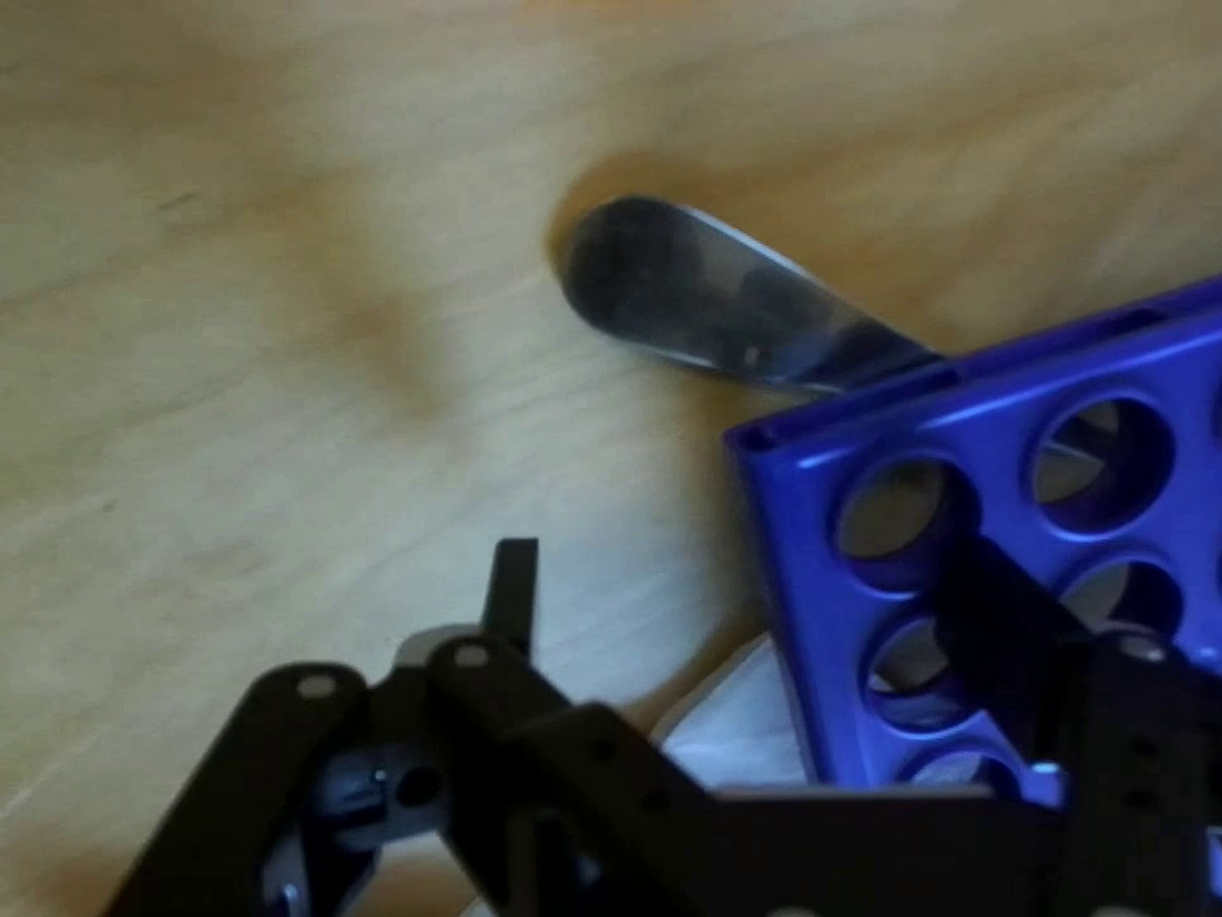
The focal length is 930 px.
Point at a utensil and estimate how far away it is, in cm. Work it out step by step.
Pixel: (727, 299)
Endpoints: (721, 374), (780, 255)
Span in pixels = √((780 - 721)² + (374 - 255)²) = 133 px
Actual span ≈ 2.3 cm
Distance from the camera = focal length · actual span / span in pixels = 930 · 2.3 / 133 = 16.1 cm
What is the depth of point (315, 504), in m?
0.170
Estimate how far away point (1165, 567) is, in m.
0.165
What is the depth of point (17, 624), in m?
0.171
